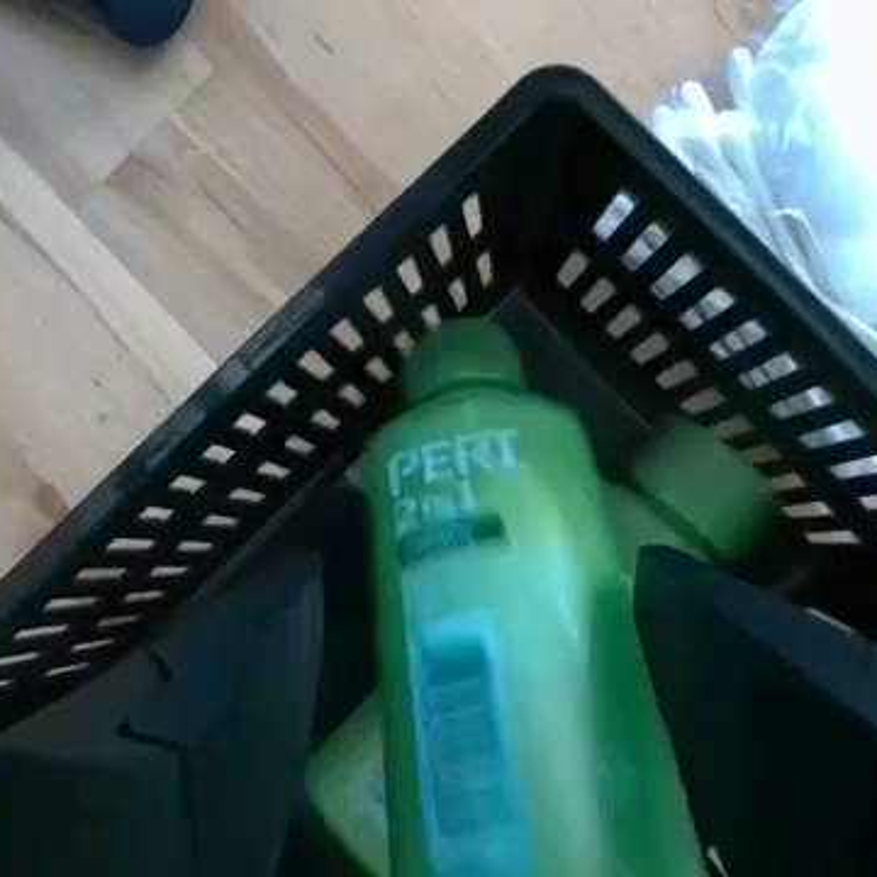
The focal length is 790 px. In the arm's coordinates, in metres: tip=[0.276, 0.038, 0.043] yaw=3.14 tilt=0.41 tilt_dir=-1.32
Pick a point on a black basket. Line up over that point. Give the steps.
Black basket: at (232, 400)
Going straight down, the gripper lands at: (493, 572)
Offset right in the image ≈ -0.036 m
Offset up in the image ≈ 0.024 m
Image right, in the arm's axes = (cos(yaw), sin(yaw)) = (cos(3.14), sin(3.14)) = (-1.000, 0.002)
Image up, in the arm's axes = (-sin(yaw), cos(yaw)) = (-0.002, -1.000)
Move = offset right × image right + offset up × image up = -0.036 × (-1.000, 0.002) + 0.024 × (-0.002, -1.000) = (0.036, -0.024) m
Goal = tip + move = (0.276, 0.038) + (0.036, -0.024) = (0.312, 0.014) m
Distance to move = √(0.036² + (-0.024)²) = 0.043 m
Already lined up (within 0.02 m)? 0.043 ≥ 0.02, so no
